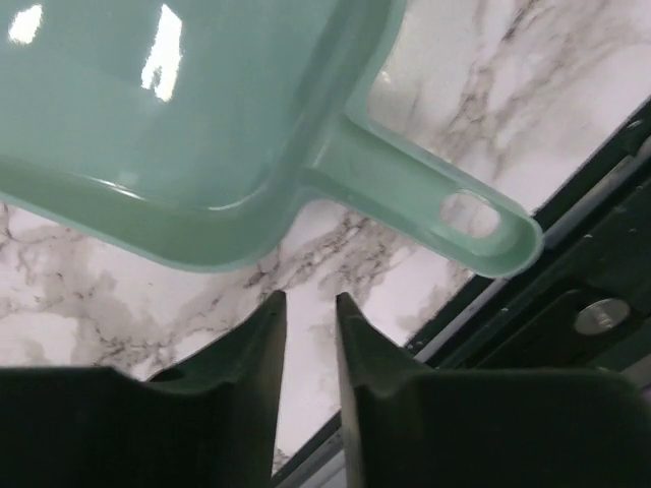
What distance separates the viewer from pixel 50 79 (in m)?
0.132

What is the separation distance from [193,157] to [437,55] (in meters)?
0.097

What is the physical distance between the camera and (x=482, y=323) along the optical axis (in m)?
0.242

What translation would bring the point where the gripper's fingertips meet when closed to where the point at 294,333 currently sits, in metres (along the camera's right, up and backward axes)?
(-0.013, -0.029, -0.077)

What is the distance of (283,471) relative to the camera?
34.4 cm

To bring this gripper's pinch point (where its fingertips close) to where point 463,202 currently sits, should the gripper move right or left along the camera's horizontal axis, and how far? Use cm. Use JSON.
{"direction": "right", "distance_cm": 6.7}

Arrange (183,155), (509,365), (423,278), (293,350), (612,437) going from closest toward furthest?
(612,437)
(183,155)
(423,278)
(293,350)
(509,365)

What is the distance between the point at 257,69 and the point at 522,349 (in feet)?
0.731

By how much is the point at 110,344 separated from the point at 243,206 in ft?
0.396

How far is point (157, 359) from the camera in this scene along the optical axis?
0.230m

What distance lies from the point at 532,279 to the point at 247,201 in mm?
160

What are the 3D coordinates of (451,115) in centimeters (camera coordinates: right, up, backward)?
(4.7, 5.1, -15.2)

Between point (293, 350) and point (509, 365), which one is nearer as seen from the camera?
point (293, 350)

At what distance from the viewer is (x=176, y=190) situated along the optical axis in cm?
16.2

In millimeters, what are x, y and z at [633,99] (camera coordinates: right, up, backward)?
(119, 58, -154)

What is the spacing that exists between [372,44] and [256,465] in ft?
0.425

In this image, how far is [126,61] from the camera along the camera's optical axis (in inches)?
5.14

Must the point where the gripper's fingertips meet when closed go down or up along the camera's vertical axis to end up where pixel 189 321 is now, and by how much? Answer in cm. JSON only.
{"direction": "down", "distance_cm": 2.0}

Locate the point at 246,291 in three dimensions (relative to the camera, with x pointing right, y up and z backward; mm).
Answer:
(-41, -21, -201)

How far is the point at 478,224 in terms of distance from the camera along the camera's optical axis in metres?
0.187

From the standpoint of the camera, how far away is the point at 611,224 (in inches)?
7.66

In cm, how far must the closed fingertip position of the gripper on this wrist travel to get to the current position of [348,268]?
5.2

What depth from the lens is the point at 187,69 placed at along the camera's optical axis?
0.134 m

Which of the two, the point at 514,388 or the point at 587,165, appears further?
the point at 587,165

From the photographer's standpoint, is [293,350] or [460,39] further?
[293,350]

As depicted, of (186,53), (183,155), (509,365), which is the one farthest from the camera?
(509,365)

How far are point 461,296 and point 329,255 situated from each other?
0.083 meters
